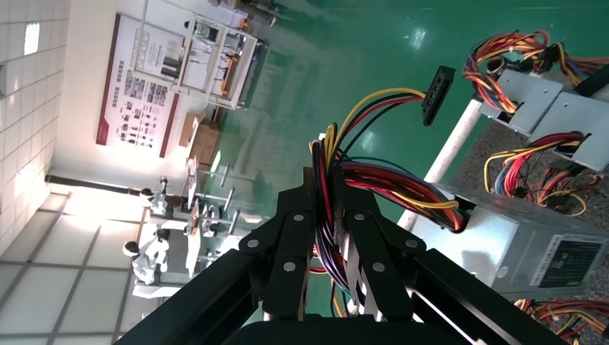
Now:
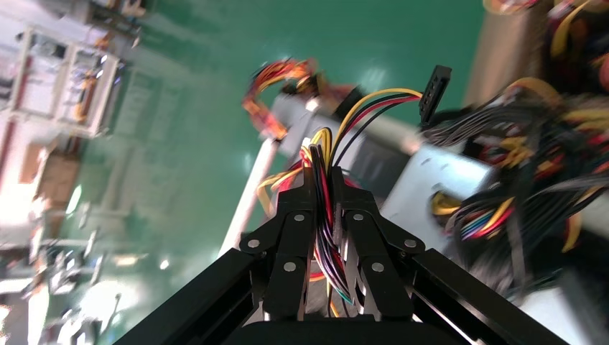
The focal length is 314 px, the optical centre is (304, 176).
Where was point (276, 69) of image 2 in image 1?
[499, 42]
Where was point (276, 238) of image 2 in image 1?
on the gripper
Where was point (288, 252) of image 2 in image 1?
on the gripper
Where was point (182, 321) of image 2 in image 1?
on the gripper
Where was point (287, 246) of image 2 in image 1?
on the gripper
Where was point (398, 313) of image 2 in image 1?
on the gripper
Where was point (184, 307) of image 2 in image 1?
on the gripper
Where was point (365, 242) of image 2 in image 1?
on the gripper
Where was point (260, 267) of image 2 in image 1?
on the gripper
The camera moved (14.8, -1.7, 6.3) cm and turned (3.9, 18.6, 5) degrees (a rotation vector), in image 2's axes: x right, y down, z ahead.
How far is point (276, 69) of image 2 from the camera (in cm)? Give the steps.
Same point in image 1: (499, 42)
Lens distortion: small
Without the rotation = (499, 42) rotated by (-3.9, -18.6, -5) degrees = (366, 71)
Parallax in x = 366 − 276 = 90 px
Pixels from centre = 366 − 304 = 62 px
Depth = (focal length × move right − pixels from centre × move ahead) / parallax = (314 × 14.8 − 62 × 6.3) / 90 = (4647.2 − 390.6) / 90 = 4256.6 / 90 = 47.3 cm
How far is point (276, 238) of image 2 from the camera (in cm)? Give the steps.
Same point in image 1: it moves with the camera, so can't triangulate
Depth ≈ 11.3 cm
